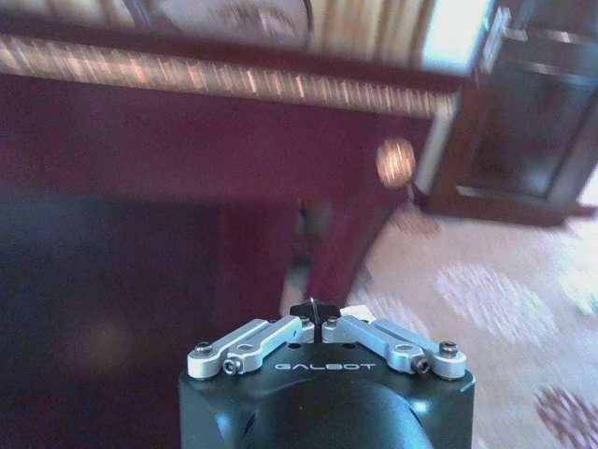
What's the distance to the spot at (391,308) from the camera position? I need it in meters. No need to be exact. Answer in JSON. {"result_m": 1.27}
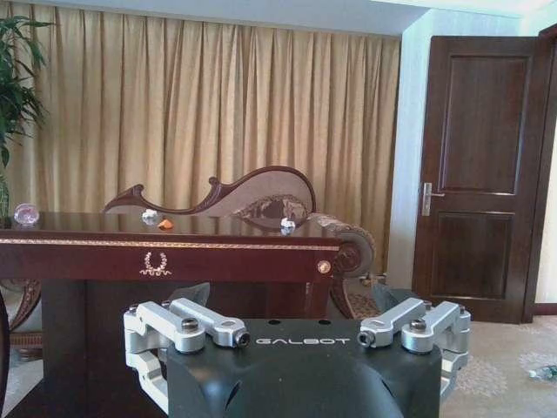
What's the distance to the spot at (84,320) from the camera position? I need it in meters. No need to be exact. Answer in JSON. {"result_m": 1.45}
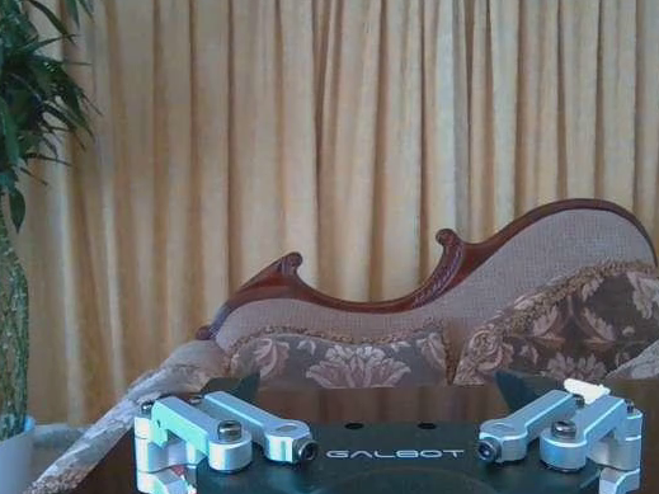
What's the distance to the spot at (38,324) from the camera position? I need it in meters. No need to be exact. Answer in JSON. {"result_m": 2.29}
